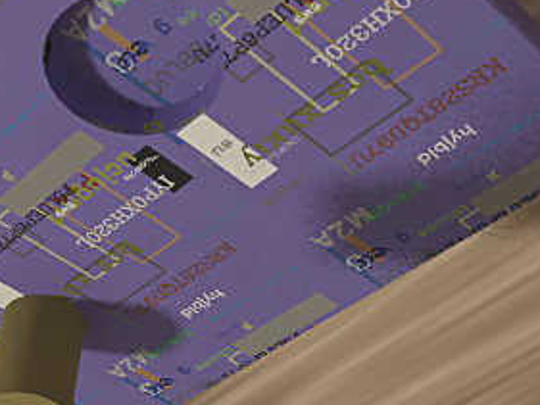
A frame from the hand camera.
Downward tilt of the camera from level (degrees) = 45
